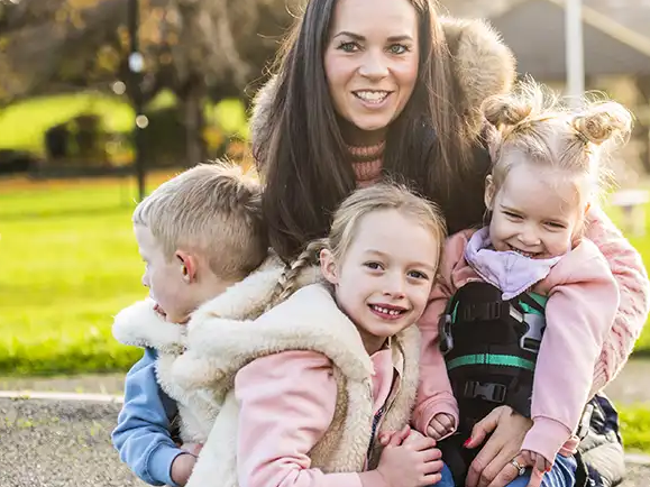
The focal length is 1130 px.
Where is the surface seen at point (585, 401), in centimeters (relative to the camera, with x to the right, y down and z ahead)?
(62, 37, 267)

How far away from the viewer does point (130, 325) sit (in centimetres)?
305

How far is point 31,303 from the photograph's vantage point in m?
12.0

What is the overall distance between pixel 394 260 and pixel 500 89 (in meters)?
0.82

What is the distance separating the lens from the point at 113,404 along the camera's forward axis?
6.11 m

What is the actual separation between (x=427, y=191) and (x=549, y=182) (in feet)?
1.35

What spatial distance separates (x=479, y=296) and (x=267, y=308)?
20.6 inches

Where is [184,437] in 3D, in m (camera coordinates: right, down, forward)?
(-0.37, 0.51, 3.01)

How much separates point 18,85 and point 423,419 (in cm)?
2293

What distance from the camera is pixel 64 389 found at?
22.4 ft

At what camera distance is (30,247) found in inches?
684

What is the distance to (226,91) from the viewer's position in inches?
1280

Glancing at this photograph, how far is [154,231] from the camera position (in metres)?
2.93

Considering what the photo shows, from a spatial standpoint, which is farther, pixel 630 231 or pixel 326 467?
pixel 630 231

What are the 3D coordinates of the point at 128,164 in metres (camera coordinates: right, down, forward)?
(-5.41, -2.18, 31.32)

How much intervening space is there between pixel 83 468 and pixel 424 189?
270 centimetres

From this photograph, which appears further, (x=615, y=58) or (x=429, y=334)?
(x=615, y=58)

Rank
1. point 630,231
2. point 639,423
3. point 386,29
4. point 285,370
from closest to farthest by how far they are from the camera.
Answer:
point 285,370 < point 386,29 < point 639,423 < point 630,231

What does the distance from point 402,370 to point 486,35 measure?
1.09 m

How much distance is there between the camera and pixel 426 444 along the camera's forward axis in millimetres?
2662

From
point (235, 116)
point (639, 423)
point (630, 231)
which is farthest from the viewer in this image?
point (235, 116)

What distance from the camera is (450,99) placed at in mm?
3176

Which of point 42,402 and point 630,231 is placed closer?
point 42,402
